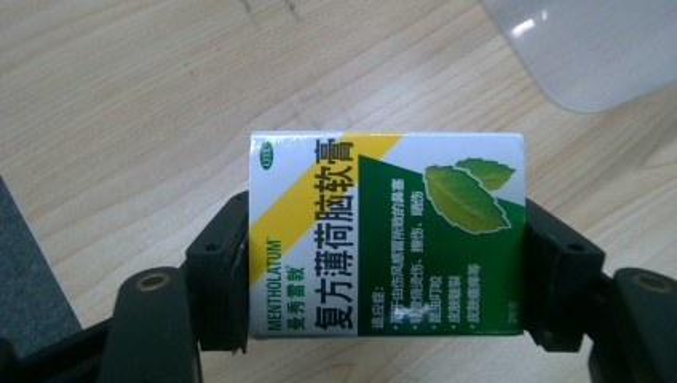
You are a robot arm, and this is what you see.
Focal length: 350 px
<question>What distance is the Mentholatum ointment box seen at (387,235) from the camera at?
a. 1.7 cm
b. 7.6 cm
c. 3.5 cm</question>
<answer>b</answer>
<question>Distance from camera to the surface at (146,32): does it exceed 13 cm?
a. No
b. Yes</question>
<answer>b</answer>
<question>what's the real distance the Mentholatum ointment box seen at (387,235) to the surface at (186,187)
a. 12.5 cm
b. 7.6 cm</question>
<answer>a</answer>
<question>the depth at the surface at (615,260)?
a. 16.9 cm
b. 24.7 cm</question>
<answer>a</answer>
